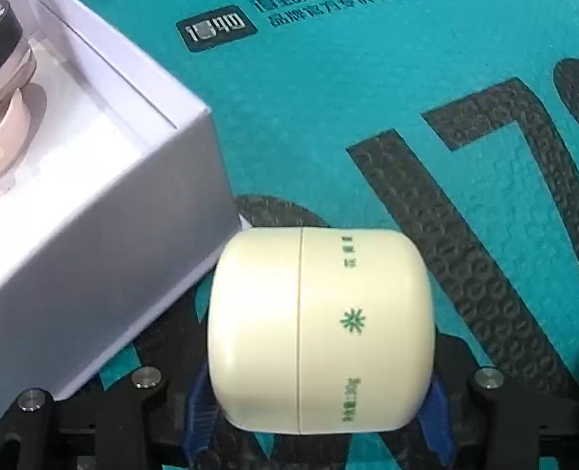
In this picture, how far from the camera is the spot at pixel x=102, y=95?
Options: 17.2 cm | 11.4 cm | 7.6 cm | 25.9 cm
17.2 cm
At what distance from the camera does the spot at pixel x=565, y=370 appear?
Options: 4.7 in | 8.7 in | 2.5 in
4.7 in
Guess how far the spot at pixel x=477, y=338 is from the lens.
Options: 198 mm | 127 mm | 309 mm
127 mm
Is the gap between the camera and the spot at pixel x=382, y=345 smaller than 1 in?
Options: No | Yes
No
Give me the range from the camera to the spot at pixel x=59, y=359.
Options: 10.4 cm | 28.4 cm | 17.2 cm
10.4 cm
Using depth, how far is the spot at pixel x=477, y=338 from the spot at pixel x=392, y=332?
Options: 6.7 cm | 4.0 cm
6.7 cm
